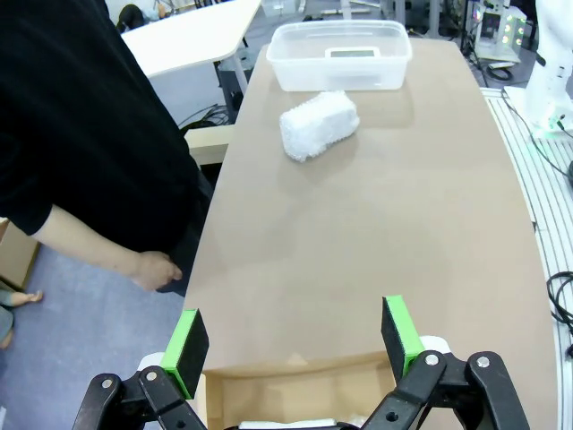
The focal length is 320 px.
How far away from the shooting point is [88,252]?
500mm

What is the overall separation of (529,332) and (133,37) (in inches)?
70.19

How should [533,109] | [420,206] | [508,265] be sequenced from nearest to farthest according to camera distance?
[508,265] < [420,206] < [533,109]

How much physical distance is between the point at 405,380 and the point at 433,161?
566 millimetres

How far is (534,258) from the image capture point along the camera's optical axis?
0.433 meters

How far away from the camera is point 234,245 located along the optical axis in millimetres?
547

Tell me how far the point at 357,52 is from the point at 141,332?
1.535 meters

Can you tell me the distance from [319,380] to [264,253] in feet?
0.718

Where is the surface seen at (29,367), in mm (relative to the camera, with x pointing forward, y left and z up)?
(1427, 1632, -927)

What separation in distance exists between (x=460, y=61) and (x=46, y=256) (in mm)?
2573

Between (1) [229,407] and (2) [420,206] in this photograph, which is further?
(2) [420,206]

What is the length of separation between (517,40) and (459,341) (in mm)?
2777

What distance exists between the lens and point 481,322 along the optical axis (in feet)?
1.326

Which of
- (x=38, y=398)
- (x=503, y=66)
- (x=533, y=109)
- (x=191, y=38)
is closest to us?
(x=533, y=109)

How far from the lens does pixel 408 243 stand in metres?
0.495

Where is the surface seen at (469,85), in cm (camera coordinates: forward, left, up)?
(67.7, -45.0, 33.6)

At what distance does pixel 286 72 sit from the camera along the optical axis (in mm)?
686

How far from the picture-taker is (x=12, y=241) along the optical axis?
163.2cm

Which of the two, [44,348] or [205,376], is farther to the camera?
[44,348]

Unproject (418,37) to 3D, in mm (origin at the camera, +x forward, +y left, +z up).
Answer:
(2131, -1015, 1434)

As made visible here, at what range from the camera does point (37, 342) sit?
1517mm

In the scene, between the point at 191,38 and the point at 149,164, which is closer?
the point at 149,164

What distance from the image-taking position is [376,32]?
28.50 inches
